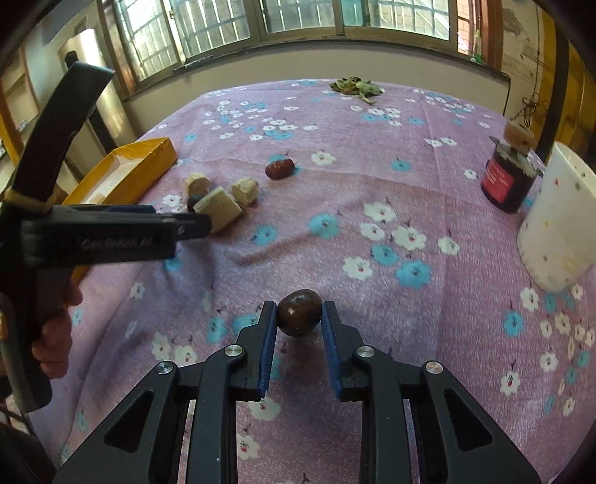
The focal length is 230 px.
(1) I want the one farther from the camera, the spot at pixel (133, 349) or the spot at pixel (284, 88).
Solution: spot at pixel (284, 88)
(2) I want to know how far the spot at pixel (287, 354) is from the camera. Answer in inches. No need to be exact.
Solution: 5
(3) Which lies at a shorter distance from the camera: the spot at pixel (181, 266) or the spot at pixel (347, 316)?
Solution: spot at pixel (347, 316)
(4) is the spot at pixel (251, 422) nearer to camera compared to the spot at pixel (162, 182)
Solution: yes
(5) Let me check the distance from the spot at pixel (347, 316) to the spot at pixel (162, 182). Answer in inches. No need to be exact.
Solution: 11
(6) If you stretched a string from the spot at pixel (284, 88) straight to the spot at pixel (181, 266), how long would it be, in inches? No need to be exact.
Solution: 19
